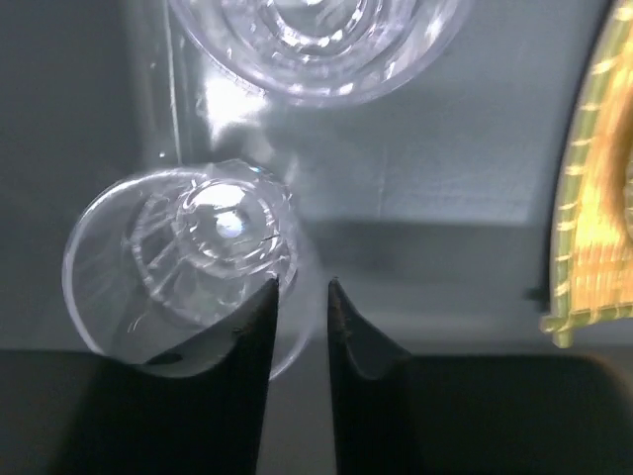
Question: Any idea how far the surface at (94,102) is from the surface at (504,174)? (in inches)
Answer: Roughly 9 in.

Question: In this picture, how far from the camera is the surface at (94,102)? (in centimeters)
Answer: Roughly 19 cm.

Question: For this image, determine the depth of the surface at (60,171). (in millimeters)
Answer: Roughly 208 mm.

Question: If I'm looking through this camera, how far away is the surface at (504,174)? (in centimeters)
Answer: Roughly 21 cm.

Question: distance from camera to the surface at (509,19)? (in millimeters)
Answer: Roughly 180 mm.

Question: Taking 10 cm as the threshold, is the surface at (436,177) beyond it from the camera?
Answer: Yes.

